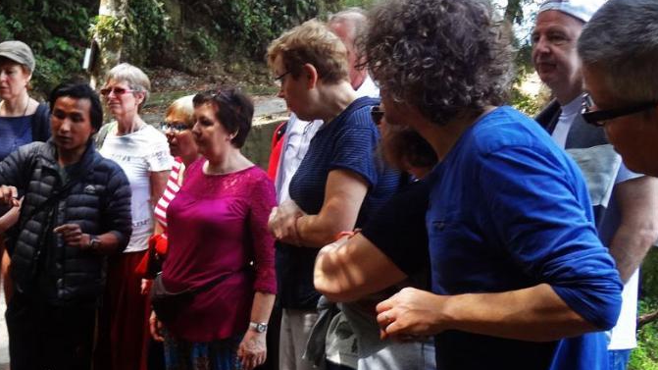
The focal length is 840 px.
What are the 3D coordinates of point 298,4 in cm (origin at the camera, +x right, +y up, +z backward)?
(-86, 497, -2322)

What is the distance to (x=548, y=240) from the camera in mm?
1670

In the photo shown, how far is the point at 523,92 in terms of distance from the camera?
13.3 metres

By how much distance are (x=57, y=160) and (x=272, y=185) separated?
3.72ft

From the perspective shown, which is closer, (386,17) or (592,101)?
(592,101)

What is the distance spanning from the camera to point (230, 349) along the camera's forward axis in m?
3.64

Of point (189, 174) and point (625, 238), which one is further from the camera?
point (189, 174)

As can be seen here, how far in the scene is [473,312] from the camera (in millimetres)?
1689

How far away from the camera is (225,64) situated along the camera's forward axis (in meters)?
21.2

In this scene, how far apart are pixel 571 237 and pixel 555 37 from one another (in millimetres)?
1382

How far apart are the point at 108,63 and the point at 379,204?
5182 mm

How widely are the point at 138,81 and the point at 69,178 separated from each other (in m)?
0.93

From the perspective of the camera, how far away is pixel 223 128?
11.9ft

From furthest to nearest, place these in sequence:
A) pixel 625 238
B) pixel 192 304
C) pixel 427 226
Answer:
pixel 192 304, pixel 625 238, pixel 427 226

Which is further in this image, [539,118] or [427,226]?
[539,118]

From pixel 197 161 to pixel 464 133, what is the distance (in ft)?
7.27

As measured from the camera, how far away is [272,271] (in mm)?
3609

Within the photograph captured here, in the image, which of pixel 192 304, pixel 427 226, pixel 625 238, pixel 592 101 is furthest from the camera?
pixel 192 304

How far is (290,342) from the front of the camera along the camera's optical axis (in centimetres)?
319

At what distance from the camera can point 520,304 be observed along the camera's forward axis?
1.65 metres

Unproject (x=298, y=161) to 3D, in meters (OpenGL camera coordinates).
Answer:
(-0.13, 0.10, -3.62)

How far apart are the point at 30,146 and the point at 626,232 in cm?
278

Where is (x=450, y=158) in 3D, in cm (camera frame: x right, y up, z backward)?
(26, 6, -187)
